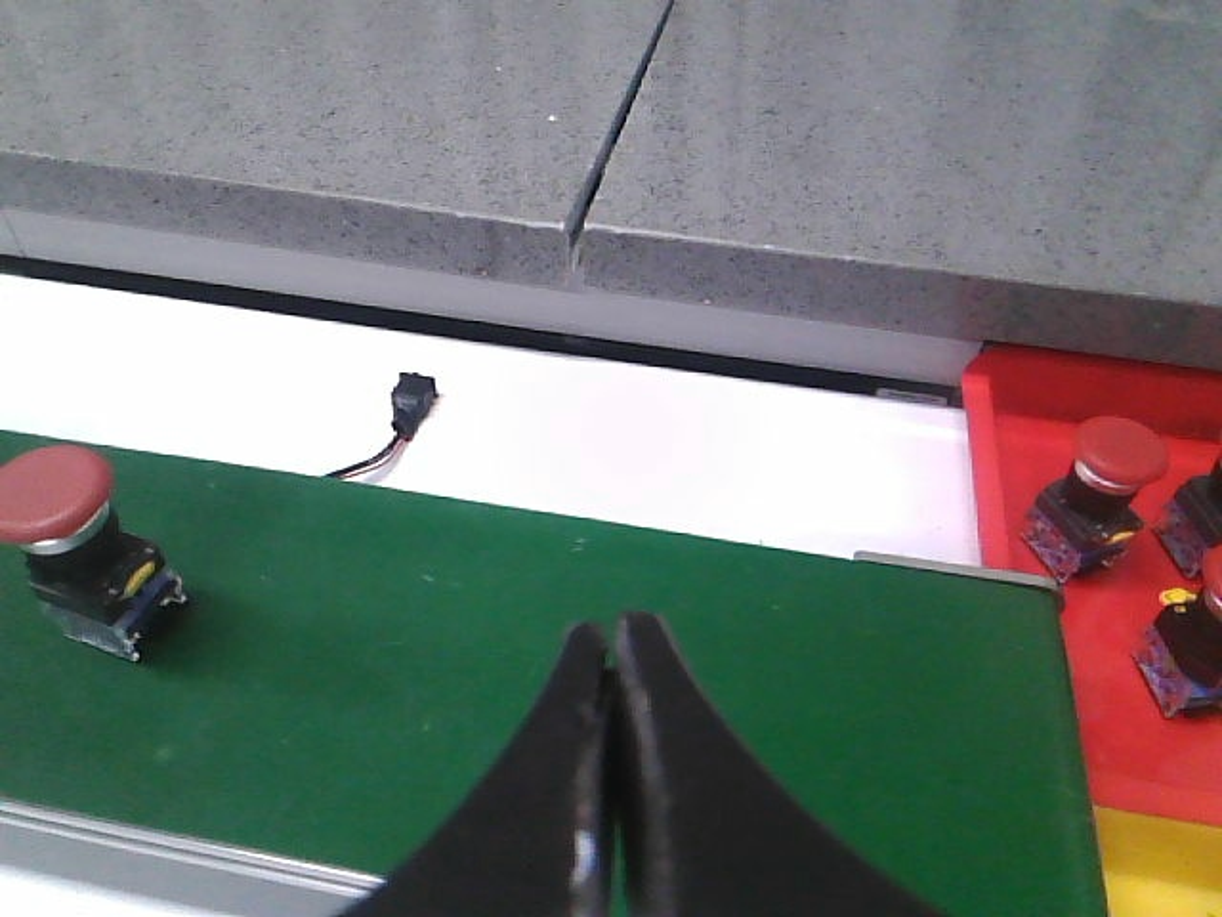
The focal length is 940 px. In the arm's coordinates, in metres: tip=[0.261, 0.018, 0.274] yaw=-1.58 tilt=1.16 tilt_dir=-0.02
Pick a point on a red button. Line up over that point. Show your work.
Red button: pixel (67, 543)
Where the gripper would land: below the picture
Offset right in the picture ≈ -0.170 m
Offset up in the picture ≈ 0.129 m
Picture right, in the arm's axes = (cos(yaw), sin(yaw)) = (cos(-1.58), sin(-1.58)) = (-0.009, -1.000)
Picture up, in the arm's axes = (-sin(yaw), cos(yaw)) = (1.000, -0.009)
Move = offset right × picture right + offset up × picture up = -0.170 × (-0.009, -1.000) + 0.129 × (1.000, -0.009) = (0.131, 0.169) m
New position = tip + move = (0.261, 0.018) + (0.131, 0.169) = (0.392, 0.187) m
Distance to move = √(0.131² + 0.169²) = 0.214 m
Lined up before the move (within 0.02 m)? 0.214 ≥ 0.02, so no
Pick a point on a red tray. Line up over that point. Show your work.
Red tray: pixel (993, 459)
Where the gripper would land: below the picture
Offset right in the picture ≈ 0.187 m
Offset up in the picture ≈ 0.260 m
Picture right, in the arm's axes = (cos(yaw), sin(yaw)) = (cos(-1.58), sin(-1.58)) = (-0.009, -1.000)
Picture up, in the arm's axes = (-sin(yaw), cos(yaw)) = (1.000, -0.009)
Move = offset right × picture right + offset up × picture up = 0.187 × (-0.009, -1.000) + 0.260 × (1.000, -0.009) = (0.258, -0.189) m
New position = tip + move = (0.261, 0.018) + (0.258, -0.189) = (0.519, -0.171) m
Distance to move = √(0.258² + (-0.189)²) = 0.320 m
Lined up before the move (within 0.02 m)? 0.320 ≥ 0.02, so no
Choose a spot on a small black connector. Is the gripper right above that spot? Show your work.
Small black connector: pixel (409, 402)
Where the gripper would land: below the picture
Offset right in the picture ≈ -0.107 m
Offset up in the picture ≈ 0.318 m
Picture right, in the arm's axes = (cos(yaw), sin(yaw)) = (cos(-1.58), sin(-1.58)) = (-0.009, -1.000)
Picture up, in the arm's axes = (-sin(yaw), cos(yaw)) = (1.000, -0.009)
Move = offset right × picture right + offset up × picture up = -0.107 × (-0.009, -1.000) + 0.318 × (1.000, -0.009) = (0.319, 0.104) m
New position = tip + move = (0.261, 0.018) + (0.319, 0.104) = (0.580, 0.122) m
Distance to move = √(0.319² + 0.104²) = 0.336 m
Lined up (within 0.02 m)? 0.336 ≥ 0.02, so no
